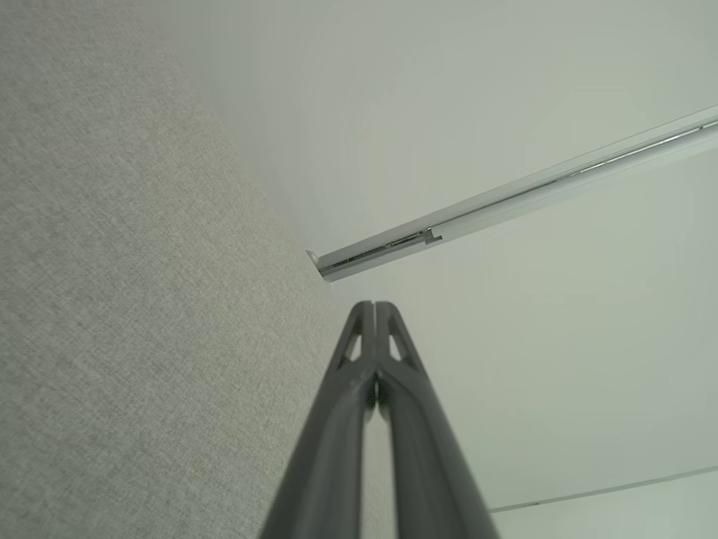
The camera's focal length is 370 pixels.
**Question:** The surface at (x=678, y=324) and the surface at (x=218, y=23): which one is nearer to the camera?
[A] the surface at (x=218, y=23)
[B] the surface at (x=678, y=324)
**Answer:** [A] the surface at (x=218, y=23)

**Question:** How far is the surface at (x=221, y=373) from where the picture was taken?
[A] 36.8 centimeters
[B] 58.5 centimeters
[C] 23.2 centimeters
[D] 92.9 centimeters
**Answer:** [C] 23.2 centimeters

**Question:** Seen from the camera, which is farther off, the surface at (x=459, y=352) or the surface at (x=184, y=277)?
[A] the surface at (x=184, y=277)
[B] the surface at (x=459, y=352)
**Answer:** [B] the surface at (x=459, y=352)

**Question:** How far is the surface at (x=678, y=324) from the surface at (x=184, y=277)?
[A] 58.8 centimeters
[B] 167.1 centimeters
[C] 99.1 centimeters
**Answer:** [C] 99.1 centimeters

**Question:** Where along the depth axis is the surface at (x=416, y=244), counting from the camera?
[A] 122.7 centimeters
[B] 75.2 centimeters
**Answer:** [B] 75.2 centimeters

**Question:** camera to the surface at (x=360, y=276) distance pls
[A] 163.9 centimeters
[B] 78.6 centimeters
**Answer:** [B] 78.6 centimeters

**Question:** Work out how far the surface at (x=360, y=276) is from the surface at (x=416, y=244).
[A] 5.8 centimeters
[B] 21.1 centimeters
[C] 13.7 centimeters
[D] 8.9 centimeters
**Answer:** [C] 13.7 centimeters

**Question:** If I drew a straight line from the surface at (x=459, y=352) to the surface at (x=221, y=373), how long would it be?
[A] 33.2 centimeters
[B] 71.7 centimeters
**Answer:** [B] 71.7 centimeters

